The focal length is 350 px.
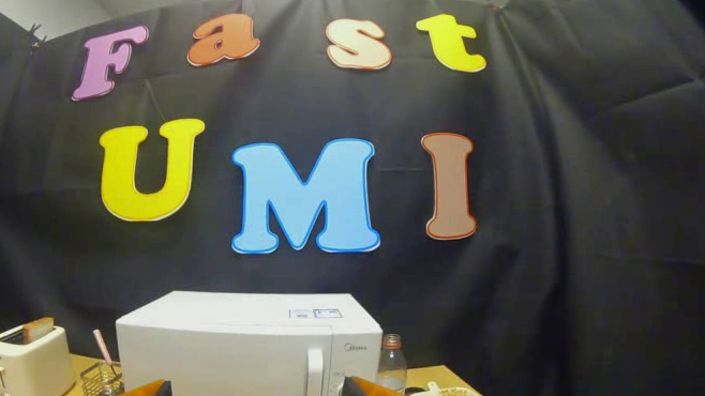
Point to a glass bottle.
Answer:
(391,364)

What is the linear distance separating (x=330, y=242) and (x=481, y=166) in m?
0.464

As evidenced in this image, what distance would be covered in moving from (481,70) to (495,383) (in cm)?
101.9

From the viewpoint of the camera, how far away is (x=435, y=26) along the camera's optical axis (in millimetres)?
993

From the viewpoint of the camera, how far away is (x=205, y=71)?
88.6cm

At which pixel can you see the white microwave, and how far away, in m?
[253, 366], 0.423 m

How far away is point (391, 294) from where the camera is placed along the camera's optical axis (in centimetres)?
81.8

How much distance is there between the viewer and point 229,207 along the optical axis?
0.811 metres

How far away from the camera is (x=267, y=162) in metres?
0.839

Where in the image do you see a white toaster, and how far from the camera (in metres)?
(28, 368), 0.334 metres

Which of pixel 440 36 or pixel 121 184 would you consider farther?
pixel 440 36

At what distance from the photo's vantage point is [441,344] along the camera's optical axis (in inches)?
32.16

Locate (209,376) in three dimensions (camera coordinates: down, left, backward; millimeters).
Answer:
(294, 195, -411)

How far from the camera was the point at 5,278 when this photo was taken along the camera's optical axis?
64.4 cm

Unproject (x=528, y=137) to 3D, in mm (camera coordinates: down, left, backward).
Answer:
(-212, -518, -915)

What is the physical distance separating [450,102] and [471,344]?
28.95 inches

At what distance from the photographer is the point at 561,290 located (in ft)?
2.695

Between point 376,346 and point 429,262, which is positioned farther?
point 429,262

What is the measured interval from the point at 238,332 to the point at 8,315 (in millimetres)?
929
